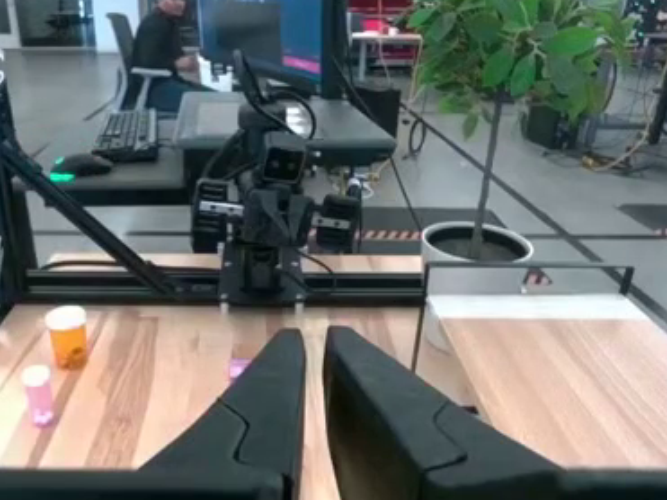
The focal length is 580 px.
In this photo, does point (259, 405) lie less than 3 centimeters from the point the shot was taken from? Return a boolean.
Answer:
False
